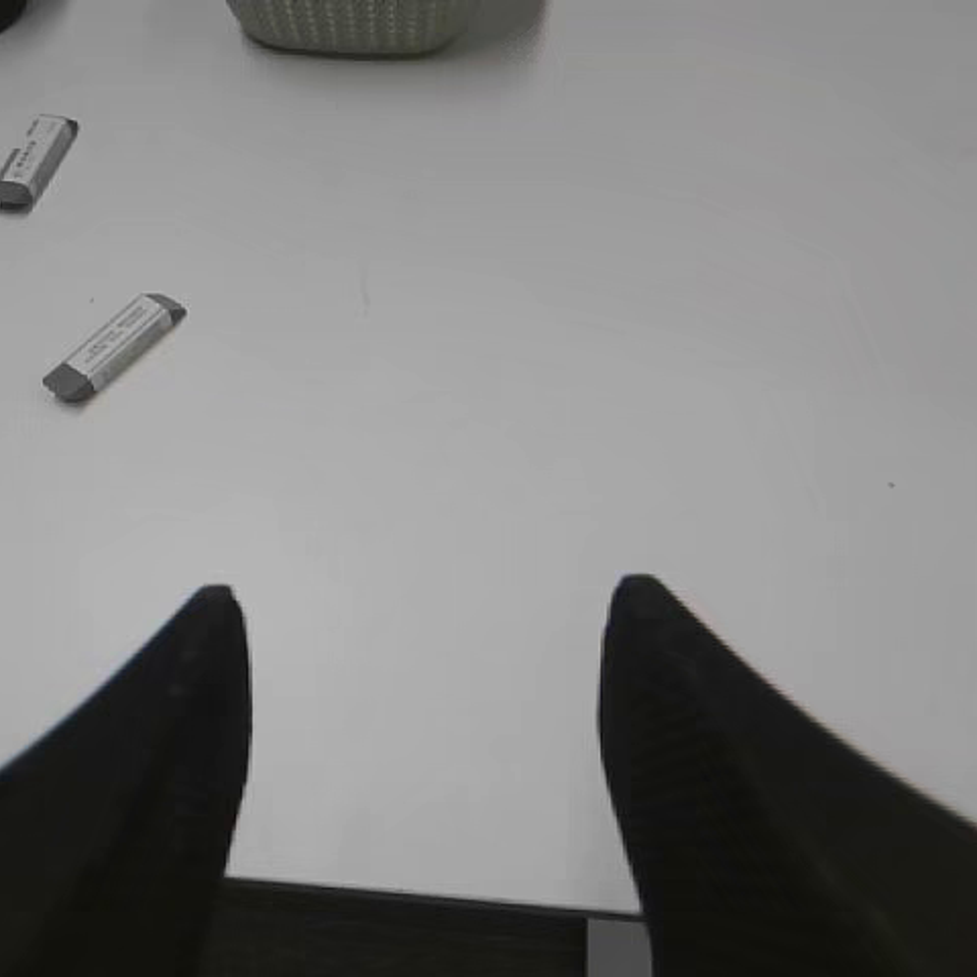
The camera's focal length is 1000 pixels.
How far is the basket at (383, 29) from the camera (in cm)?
50.0
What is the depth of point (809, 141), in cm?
47.9
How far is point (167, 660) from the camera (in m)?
0.10
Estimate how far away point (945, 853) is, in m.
0.07
